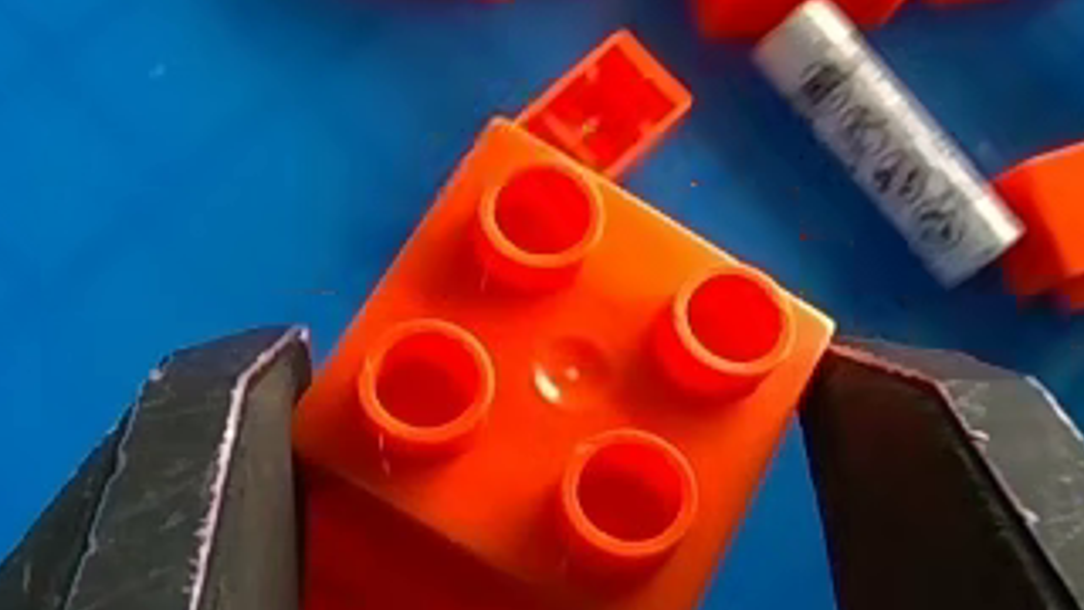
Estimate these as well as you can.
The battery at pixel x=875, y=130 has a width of 0.5 inches.
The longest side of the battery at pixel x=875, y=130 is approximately 1.8 inches.
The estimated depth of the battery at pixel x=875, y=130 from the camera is 7.5 inches.
